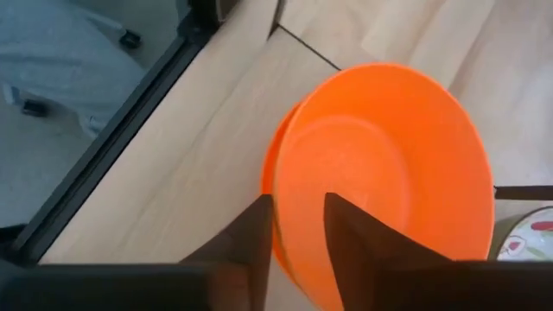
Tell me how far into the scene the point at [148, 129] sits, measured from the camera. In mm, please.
207
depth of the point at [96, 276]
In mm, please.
34
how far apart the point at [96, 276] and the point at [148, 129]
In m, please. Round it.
0.19
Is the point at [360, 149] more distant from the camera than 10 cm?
Yes
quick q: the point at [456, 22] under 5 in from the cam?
No
